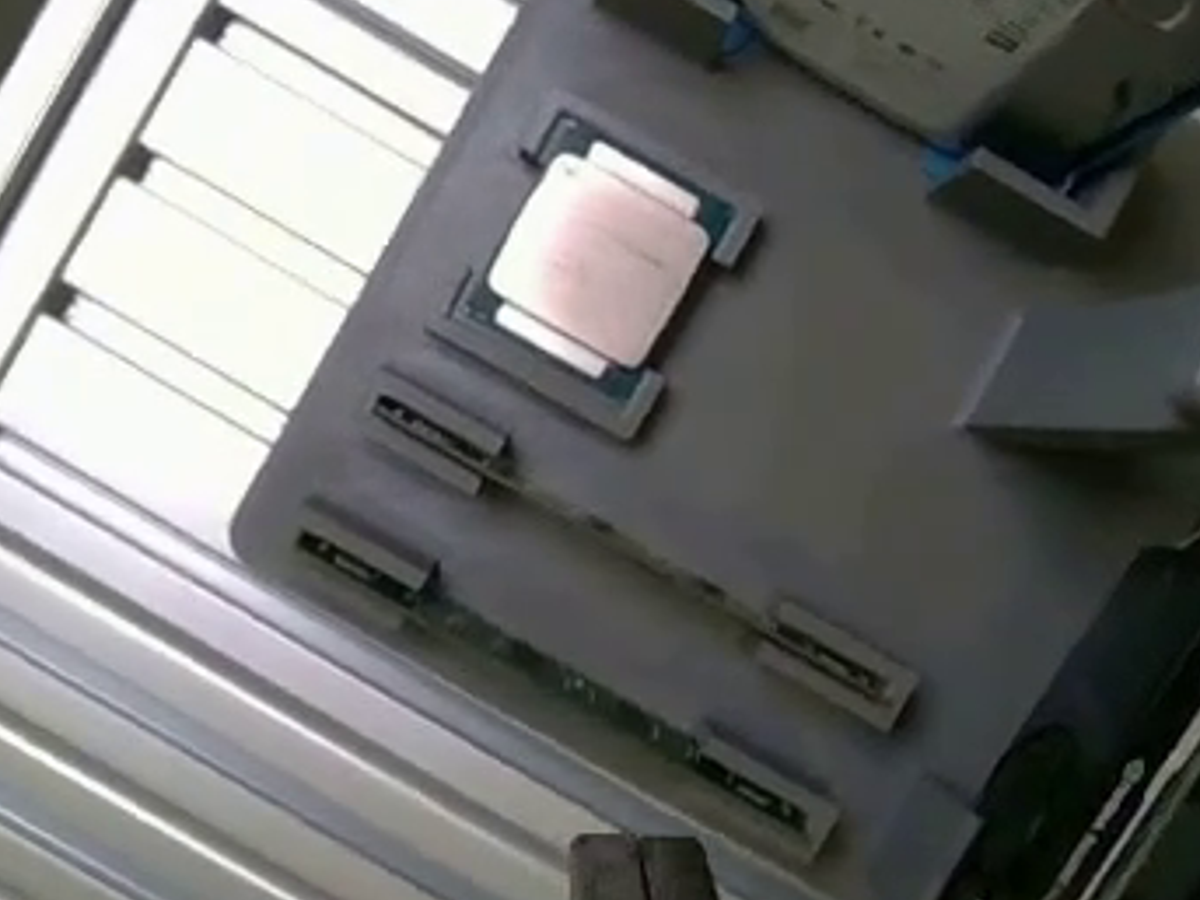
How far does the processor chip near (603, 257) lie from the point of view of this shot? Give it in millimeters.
approx. 320 mm

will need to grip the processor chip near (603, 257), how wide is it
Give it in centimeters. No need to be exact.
approx. 4 cm

